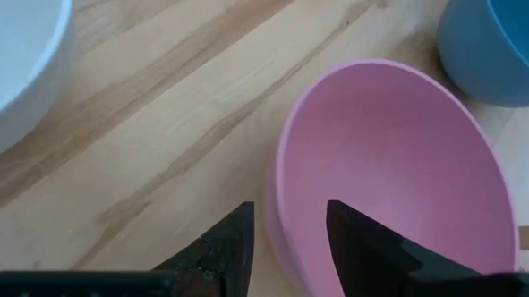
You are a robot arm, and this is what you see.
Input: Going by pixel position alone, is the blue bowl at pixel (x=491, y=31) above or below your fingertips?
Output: above
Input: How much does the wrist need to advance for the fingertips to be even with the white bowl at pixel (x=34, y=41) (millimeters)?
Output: 51 millimeters
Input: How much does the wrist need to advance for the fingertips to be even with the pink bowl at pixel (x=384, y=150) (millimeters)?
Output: 94 millimeters
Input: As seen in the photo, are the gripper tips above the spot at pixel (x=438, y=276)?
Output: yes
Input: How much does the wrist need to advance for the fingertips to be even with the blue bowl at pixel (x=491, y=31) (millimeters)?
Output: 143 millimeters
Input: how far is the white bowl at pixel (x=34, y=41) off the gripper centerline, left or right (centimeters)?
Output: left: 11.8 centimeters
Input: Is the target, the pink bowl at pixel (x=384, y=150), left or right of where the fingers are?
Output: right
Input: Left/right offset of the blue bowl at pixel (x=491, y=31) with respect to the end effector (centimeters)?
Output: right: 16.4 centimeters
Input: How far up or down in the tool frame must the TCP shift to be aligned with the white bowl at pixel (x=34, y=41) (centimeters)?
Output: up: 6.2 centimeters
